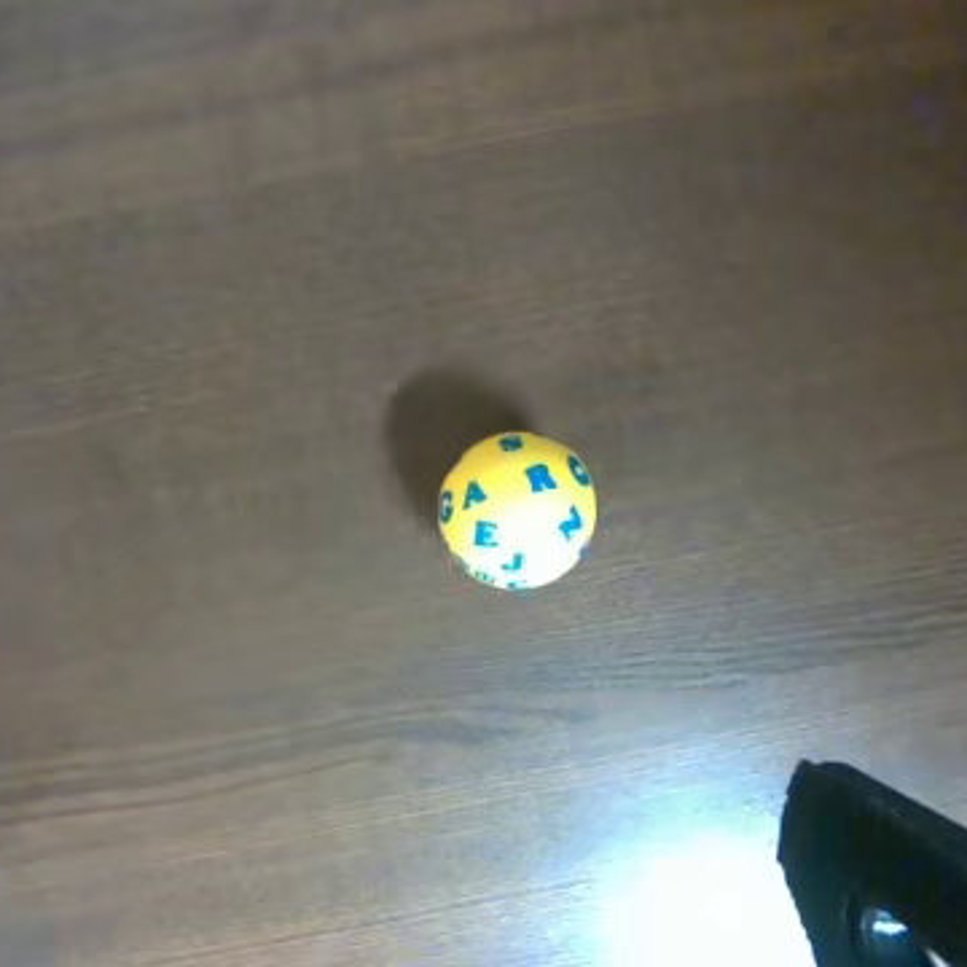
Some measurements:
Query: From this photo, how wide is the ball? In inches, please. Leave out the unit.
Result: 2.5
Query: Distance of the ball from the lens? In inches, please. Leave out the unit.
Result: 13.5
